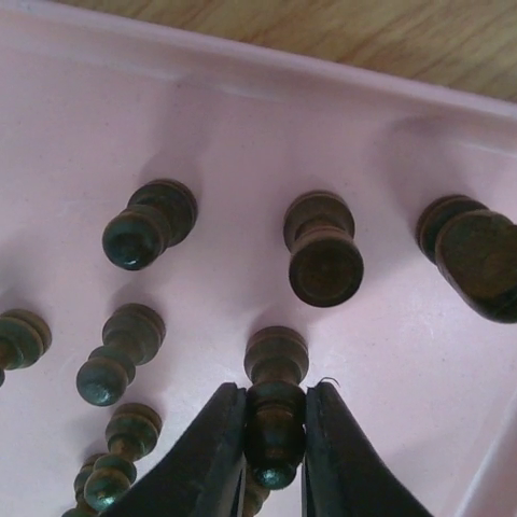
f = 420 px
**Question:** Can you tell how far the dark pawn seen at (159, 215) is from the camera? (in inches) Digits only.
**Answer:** 3.3

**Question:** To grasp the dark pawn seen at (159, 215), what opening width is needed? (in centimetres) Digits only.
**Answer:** 1.2

